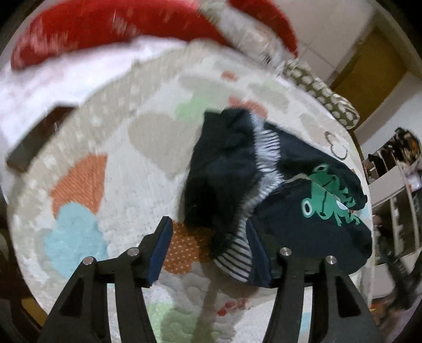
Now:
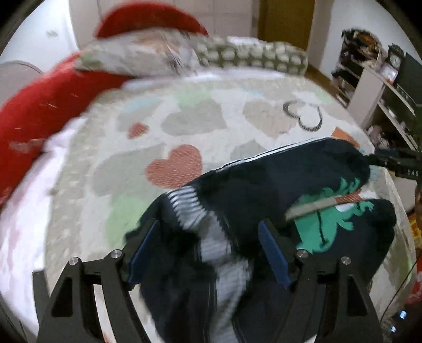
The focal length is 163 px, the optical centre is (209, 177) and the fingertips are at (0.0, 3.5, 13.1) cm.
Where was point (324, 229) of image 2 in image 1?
[325, 206]
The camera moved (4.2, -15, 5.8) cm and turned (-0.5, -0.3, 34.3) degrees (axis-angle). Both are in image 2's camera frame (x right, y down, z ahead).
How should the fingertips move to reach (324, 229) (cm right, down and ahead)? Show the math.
Same point in image 1: (325, 206)
Lens distortion: too large to triangulate
Estimated depth ≈ 17.4 cm
Right of the camera ≈ 15.8 cm
Down from the camera ≈ 7.2 cm
Offset = (right, down, depth) - fingertips = (15.8, 7.2, 17.4) - (0.0, 3.5, 13.1) = (15.8, 3.7, 4.3) cm
Is that point where the fingertips would close? no
